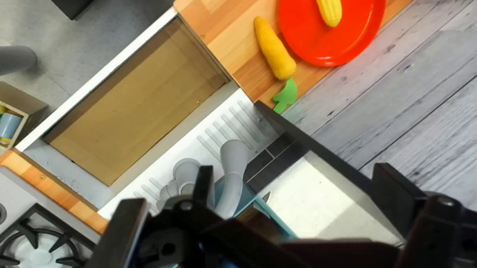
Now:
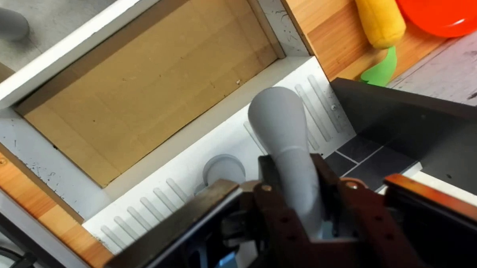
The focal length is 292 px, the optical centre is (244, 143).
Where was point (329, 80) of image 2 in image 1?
[253, 102]
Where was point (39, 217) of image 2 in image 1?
[69, 210]
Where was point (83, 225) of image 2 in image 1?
[97, 212]
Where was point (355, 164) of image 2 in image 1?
[272, 158]
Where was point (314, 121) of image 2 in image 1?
[247, 131]
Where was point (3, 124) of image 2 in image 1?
[38, 151]
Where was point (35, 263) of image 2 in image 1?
[71, 238]
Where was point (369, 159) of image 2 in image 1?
[281, 154]
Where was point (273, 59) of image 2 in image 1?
[222, 83]
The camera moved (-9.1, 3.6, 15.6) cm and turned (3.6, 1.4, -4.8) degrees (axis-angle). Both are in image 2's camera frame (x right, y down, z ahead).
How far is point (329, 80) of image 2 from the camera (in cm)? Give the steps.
Match in image 1: (253, 102)
Lens distortion: small
Without the rotation = (253, 102) rotated by (-3.6, -1.4, 4.8) degrees = (248, 121)
Parallax in x = 248 - 329 = -81 px
Pixels from centre = 248 - 244 = 4 px
Depth = (focal length * move right - pixels from centre * move ahead) / parallax = (292 * (-9.1) - 4 * 15.6) / (-81) = (-2657.2 - 62.4) / (-81) = -2719.6 / (-81) = 33.6 cm
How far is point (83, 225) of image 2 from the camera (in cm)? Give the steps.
Match in image 1: (97, 212)
Lens distortion: small
Without the rotation = (97, 212) rotated by (-3.6, -1.4, 4.8) degrees = (79, 219)
Parallax in y = 219 - 225 = -6 px, too small to triangulate
Estimated depth ~ 33.0 cm
